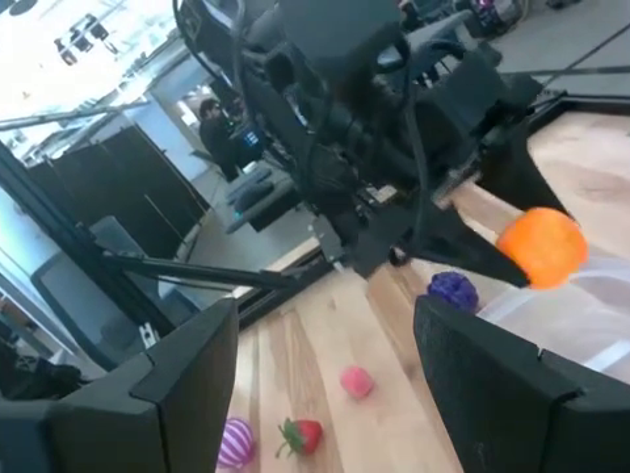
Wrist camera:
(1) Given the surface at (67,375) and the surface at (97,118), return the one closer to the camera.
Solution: the surface at (67,375)
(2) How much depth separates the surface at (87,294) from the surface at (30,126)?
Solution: 2.08 m
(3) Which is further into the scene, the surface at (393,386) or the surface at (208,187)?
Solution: the surface at (208,187)
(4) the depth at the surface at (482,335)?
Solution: 0.08 m
